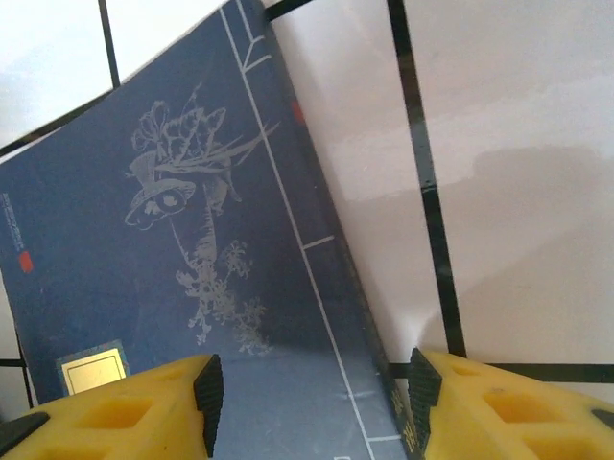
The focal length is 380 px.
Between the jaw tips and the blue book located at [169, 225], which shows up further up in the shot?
the blue book located at [169, 225]
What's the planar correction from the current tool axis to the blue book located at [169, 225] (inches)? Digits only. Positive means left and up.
(+1.8, +0.8)
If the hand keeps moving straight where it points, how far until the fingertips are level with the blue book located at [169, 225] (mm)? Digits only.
42
